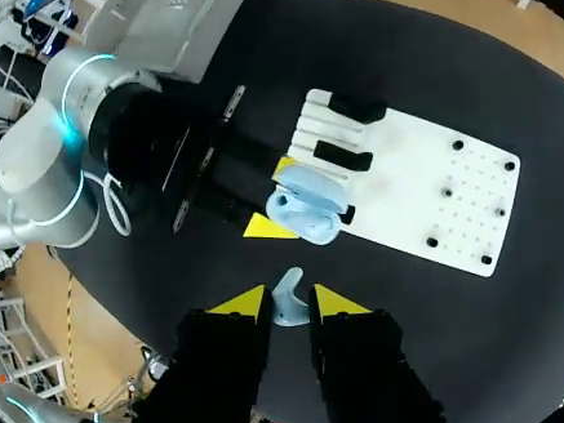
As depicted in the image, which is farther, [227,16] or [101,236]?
[101,236]

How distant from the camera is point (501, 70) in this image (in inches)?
9.96

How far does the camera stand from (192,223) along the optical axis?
37.7 cm

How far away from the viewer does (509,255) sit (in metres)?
0.257

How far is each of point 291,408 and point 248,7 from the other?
64.6cm

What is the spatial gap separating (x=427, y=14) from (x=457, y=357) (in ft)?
1.624

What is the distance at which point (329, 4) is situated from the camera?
32.4cm

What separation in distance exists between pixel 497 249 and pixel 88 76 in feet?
1.645

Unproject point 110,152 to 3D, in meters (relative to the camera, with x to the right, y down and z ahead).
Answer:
(-0.107, -0.034, 0.142)

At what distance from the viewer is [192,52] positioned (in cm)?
32.5

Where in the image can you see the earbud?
[289,292]

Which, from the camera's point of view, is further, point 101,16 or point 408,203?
point 101,16

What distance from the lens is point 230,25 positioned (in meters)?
0.369

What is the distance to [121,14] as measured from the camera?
41.8 centimetres

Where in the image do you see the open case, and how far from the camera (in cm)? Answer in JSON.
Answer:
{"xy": [309, 209], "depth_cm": 17.6}

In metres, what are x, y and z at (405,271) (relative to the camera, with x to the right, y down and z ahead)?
(0.146, 0.074, 0.297)

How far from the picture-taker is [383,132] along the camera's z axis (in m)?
0.299

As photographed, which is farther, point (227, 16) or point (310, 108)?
point (227, 16)

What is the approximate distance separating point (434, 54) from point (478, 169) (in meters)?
0.168
